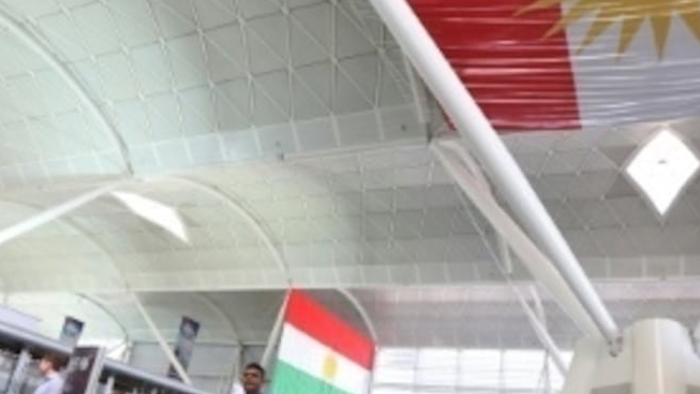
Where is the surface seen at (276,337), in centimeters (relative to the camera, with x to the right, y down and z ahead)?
(-297, 578, 2529)

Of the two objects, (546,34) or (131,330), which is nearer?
(546,34)

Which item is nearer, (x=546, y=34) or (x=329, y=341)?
(x=546, y=34)

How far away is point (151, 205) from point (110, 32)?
9.18m

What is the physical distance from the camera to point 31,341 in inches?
420

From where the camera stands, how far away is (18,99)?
1955cm

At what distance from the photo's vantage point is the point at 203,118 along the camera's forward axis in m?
17.7

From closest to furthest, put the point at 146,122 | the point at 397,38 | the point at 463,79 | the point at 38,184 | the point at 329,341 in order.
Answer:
the point at 397,38
the point at 463,79
the point at 146,122
the point at 38,184
the point at 329,341

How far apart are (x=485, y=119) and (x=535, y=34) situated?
3.24 ft

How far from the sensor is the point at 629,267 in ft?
63.5

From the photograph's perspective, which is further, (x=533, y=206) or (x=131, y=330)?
(x=131, y=330)

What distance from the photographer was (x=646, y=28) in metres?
6.09

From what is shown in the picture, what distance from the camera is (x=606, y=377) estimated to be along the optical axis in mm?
8805

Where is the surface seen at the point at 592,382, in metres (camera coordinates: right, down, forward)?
(3.72, 2.84, 9.02)

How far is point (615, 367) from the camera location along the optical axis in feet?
28.6

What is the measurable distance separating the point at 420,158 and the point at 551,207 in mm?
4637

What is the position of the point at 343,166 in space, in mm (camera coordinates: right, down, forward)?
(-147, -908, 19846)

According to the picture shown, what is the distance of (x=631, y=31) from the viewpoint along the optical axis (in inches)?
242

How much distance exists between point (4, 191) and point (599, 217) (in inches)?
796

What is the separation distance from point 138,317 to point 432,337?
54.2ft

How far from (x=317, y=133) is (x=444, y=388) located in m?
18.5

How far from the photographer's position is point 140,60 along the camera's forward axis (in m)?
16.7

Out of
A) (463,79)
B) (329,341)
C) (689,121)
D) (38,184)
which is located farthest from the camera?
(329,341)
